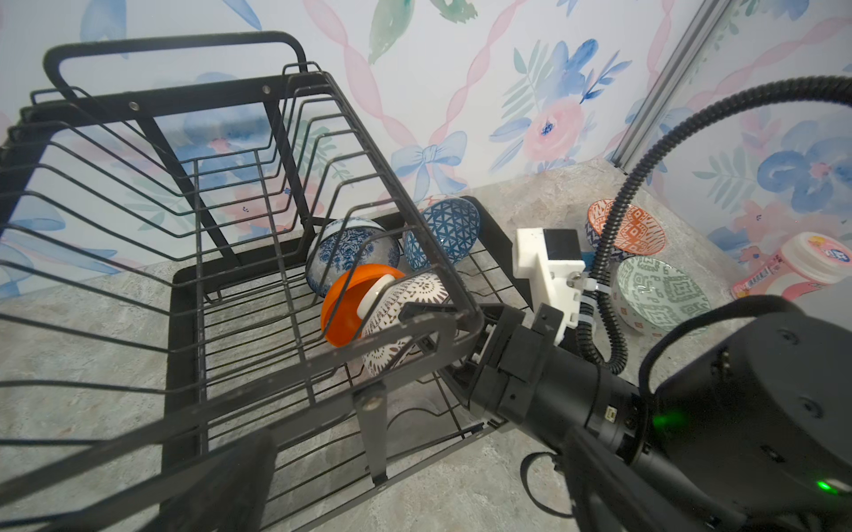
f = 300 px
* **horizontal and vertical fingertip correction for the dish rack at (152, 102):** 20.2 centimetres to the left; 9.6 centimetres up.
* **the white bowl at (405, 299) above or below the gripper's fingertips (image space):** Above.
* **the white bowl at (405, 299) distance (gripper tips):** 15.2 centimetres.
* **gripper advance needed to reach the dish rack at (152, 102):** 20.1 centimetres.
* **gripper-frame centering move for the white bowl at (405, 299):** 0.9 centimetres to the left; 3.9 centimetres down.
